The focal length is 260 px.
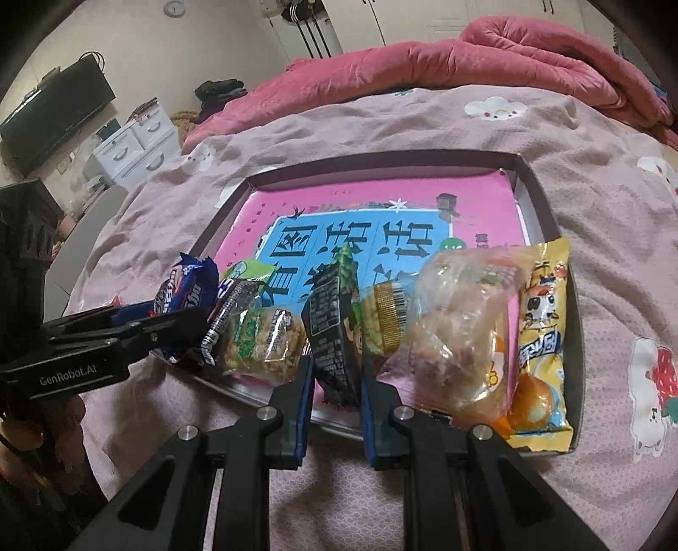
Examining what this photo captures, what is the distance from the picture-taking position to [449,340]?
90 millimetres

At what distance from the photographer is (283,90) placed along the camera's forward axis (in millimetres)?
508

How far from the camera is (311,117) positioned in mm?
367

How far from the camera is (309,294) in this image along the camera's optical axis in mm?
186

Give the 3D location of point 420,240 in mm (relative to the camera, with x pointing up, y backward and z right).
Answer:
(41, -180, 62)

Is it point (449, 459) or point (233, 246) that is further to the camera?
point (233, 246)

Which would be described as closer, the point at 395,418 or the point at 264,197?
the point at 395,418

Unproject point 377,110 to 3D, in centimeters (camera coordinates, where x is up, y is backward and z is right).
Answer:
(28.3, -32.0, 6.3)

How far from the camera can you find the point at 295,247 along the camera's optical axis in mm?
220

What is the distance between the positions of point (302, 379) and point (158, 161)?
1.64 metres

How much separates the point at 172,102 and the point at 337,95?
1852 millimetres

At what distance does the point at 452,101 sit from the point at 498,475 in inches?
16.34

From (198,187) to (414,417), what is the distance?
462 mm

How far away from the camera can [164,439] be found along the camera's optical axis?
0.498ft

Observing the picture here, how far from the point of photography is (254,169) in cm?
33.3

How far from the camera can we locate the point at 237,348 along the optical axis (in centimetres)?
14.5

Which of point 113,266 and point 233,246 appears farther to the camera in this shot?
point 113,266

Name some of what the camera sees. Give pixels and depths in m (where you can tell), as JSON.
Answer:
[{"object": "clear bag", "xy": [458, 331]}, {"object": "yellow packet", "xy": [543, 339], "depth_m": 0.091}, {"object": "shallow dark-rimmed box", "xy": [535, 201], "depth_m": 0.143}, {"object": "gold-capped corn snack", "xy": [384, 322], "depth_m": 0.111}, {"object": "blue cookie packet", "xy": [187, 288], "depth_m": 0.143}, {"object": "clear green-labelled rice cracker pack", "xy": [265, 339]}]
